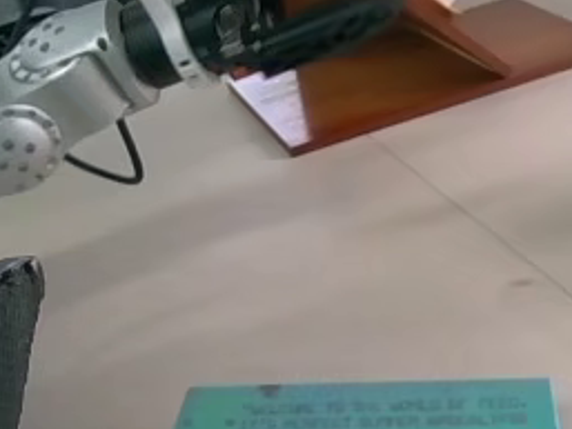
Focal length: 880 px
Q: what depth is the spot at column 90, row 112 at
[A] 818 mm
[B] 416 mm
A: B
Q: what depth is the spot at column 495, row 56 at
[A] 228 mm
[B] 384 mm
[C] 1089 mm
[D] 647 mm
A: D
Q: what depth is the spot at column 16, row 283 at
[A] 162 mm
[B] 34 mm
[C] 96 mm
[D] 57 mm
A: C
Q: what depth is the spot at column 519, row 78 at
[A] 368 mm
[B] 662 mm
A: B
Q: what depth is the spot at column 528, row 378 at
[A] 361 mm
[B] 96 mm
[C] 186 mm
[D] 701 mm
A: A
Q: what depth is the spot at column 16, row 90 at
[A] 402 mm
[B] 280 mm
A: A
